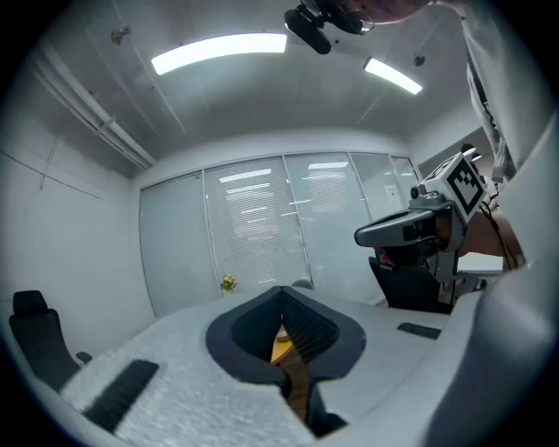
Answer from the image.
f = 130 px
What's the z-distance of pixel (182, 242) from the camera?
The camera is 137.2 cm from pixel (182, 242).

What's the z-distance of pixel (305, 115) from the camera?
The camera is 179.9 cm from pixel (305, 115).

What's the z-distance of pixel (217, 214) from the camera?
The camera is 146.7 cm from pixel (217, 214).

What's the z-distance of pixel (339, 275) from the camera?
The camera is 149.0 cm from pixel (339, 275).

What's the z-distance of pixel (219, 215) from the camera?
The camera is 146.8 cm from pixel (219, 215).

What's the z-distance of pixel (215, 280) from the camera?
The camera is 135.5 cm from pixel (215, 280).

